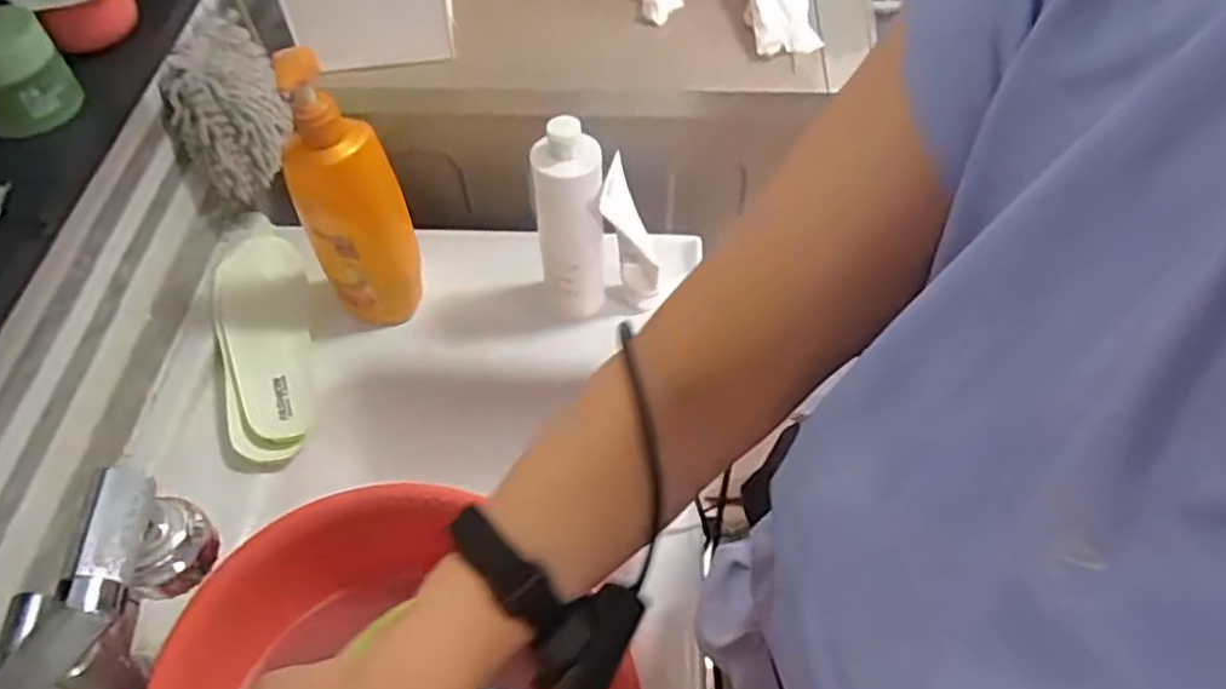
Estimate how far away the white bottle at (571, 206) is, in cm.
68.0
